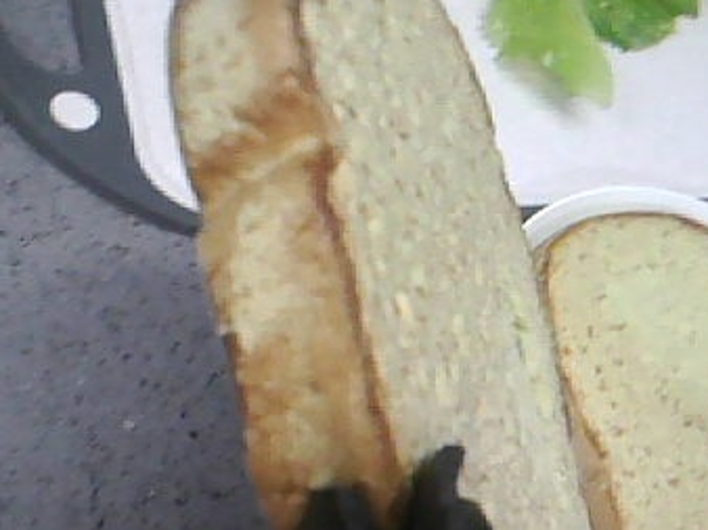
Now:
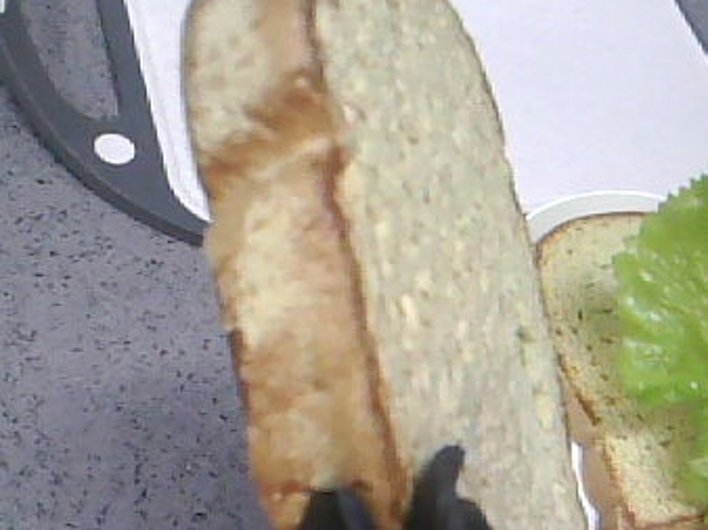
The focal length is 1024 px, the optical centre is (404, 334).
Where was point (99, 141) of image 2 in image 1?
[57, 101]
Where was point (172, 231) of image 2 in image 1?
[139, 212]
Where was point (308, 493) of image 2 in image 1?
on the gripper
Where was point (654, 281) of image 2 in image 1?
moved
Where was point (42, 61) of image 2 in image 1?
out of view
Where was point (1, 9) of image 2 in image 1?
out of view
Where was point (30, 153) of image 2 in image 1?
out of view
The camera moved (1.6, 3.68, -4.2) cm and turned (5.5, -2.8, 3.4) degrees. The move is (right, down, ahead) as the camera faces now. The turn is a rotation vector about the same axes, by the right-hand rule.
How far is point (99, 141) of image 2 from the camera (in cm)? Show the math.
Same point in image 1: (57, 101)
Lens distortion: small
With the camera's turn undone = (57, 101) rotated by (-5.5, 2.8, -3.4) degrees = (107, 224)
Shift in y = 224 - 141 = 83 px
Pixels from centre = 224 - 334 = -110 px
Depth = (focal length × move down - pixels from centre × move ahead) / shift = (1024 × 3.68 - (-110) × (-4.2)) / 83 = (3768.32 - 462) / 83 = 3306.32 / 83 = 39.8 cm
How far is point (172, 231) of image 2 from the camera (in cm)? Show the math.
Same point in image 1: (139, 212)
Lens distortion: small
With the camera's turn undone = (139, 212) rotated by (-5.5, 2.8, -3.4) degrees = (189, 326)
Shift in y = 326 - 231 = 95 px
Pixels from centre = 326 - 334 = -8 px
Depth = (focal length × move down - pixels from centre × move ahead) / shift = (1024 × 3.68 - (-8) × (-4.2)) / 95 = (3768.32 - 33.6) / 95 = 3734.72 / 95 = 39.3 cm
